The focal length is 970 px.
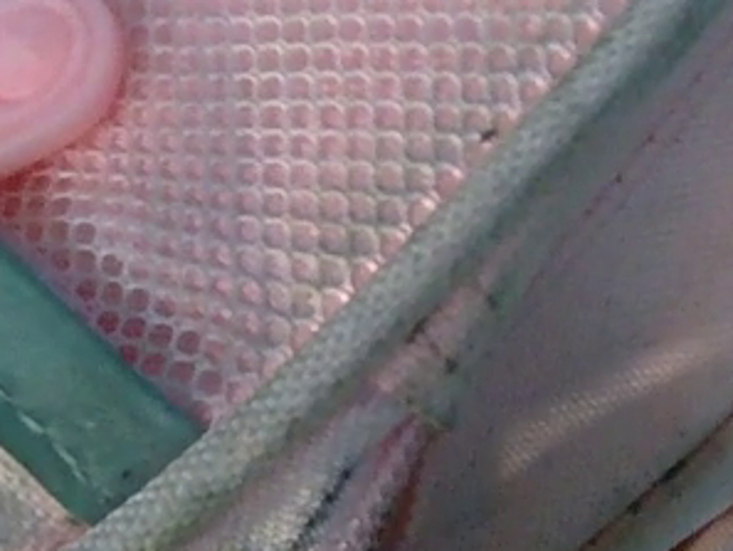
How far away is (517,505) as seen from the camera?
0.332 feet

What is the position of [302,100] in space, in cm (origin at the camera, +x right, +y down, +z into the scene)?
(-0.6, -1.5, 8.4)

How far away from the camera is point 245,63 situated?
0.285ft

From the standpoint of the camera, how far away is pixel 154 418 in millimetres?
78

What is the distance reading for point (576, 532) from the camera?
102 mm

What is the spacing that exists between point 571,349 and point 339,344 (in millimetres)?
33

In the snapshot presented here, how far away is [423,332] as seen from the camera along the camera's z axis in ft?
0.253

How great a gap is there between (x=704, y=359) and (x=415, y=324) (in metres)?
0.039

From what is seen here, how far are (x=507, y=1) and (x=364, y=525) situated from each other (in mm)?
46

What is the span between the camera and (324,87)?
8.5cm

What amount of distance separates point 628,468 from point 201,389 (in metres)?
0.048

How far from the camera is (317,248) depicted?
8.1 centimetres

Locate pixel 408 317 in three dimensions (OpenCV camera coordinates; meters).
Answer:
(0.003, 0.003, 0.076)

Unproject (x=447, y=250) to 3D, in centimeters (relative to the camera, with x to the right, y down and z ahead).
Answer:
(0.6, -0.2, 7.6)

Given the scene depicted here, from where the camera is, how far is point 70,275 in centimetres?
8.4

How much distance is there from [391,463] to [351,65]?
0.034 m

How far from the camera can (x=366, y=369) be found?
0.075 m
